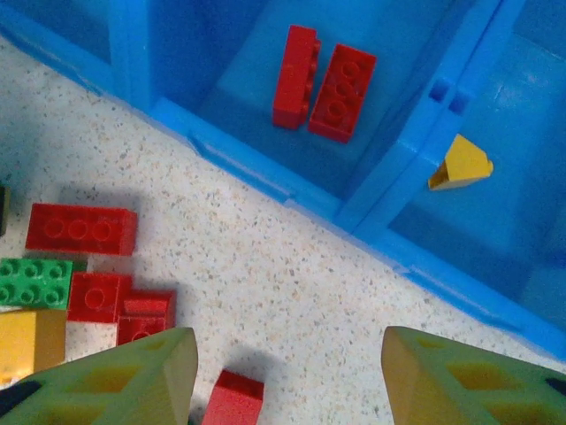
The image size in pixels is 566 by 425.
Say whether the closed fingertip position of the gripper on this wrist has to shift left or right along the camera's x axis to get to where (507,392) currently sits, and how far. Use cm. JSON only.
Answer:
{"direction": "right", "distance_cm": 3.7}

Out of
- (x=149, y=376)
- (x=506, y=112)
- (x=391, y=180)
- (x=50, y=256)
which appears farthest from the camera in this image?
(x=506, y=112)

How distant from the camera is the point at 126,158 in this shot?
260 millimetres

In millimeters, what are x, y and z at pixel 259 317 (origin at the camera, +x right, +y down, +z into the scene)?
(-18, 72, 247)

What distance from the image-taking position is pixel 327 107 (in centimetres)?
24.0

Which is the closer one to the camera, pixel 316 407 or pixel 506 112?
pixel 316 407

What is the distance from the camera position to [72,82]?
267 mm

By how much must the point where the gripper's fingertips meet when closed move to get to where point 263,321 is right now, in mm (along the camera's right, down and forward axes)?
(-16, 41, 154)

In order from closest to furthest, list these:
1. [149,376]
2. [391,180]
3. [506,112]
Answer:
[149,376]
[391,180]
[506,112]

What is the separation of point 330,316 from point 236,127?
15.6cm

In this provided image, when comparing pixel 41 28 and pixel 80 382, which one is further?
pixel 41 28

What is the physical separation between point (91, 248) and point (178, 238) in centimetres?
5.7

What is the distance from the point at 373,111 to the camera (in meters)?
0.267

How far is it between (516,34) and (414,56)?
0.087m

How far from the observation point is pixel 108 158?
260 mm

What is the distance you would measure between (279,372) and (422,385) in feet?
0.629

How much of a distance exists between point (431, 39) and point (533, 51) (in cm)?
9.5

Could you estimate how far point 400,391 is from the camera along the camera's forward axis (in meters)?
0.081

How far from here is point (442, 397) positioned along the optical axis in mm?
60

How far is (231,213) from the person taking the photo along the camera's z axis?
257mm

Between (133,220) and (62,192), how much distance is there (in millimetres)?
64

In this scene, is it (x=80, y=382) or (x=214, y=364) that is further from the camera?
(x=214, y=364)

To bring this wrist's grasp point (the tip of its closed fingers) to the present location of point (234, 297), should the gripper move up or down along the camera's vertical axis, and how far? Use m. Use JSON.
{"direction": "down", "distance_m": 0.023}

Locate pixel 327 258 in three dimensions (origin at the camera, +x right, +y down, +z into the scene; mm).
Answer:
(32, 31, 254)

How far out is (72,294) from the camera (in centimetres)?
22.2

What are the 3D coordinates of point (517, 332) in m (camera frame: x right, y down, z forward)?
(0.135, 0.067, 0.199)

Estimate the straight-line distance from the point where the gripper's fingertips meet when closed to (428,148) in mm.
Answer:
105
